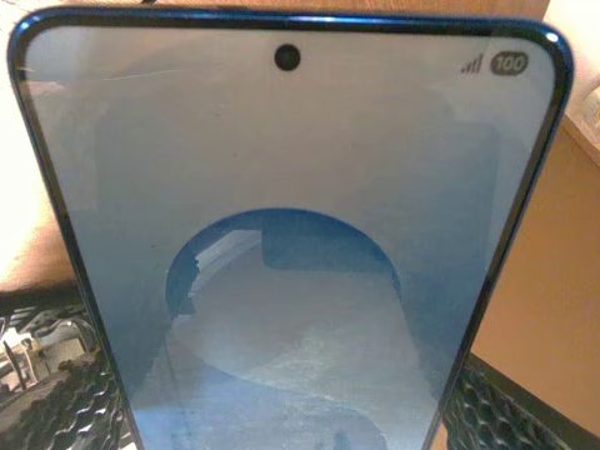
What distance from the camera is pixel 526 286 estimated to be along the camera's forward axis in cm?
82.0

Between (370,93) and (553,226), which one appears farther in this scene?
(553,226)

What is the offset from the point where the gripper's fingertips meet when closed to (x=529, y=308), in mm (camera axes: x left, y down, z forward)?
(-463, 133, 723)

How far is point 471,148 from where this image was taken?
0.194ft

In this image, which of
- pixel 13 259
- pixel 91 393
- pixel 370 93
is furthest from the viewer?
pixel 13 259

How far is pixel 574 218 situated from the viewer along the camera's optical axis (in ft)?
2.63

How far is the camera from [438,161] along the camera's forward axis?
60mm

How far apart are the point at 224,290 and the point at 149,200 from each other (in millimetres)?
21

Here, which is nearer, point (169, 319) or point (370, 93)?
point (370, 93)

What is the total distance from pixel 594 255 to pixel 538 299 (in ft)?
0.44

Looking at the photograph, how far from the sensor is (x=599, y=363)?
2.562ft

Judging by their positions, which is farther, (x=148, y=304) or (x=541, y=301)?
(x=541, y=301)

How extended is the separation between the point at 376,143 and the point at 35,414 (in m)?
0.07

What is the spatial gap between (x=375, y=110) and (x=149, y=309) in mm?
54

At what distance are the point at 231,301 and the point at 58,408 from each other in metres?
0.03

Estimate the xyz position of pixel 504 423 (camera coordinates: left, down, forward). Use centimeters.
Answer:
(-3.6, 3.5, 7.2)

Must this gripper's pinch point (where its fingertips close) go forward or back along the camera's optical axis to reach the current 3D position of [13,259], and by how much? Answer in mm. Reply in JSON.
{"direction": "forward", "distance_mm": 300}

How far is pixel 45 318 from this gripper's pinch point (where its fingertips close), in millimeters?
487

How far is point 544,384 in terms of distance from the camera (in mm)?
805

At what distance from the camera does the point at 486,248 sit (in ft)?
0.22

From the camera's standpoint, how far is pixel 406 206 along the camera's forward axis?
2.52 inches

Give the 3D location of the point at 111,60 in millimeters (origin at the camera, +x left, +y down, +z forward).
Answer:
(26, -23, 55)

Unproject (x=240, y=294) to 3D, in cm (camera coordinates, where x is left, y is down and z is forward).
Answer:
(1.1, 1.3, 7.4)

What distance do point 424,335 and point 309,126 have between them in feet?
0.15

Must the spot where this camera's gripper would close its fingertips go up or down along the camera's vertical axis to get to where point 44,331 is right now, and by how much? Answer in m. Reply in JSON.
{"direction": "down", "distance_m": 0.093}

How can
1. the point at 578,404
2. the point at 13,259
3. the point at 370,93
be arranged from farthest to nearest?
the point at 578,404 > the point at 13,259 > the point at 370,93

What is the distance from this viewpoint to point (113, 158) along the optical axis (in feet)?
0.20
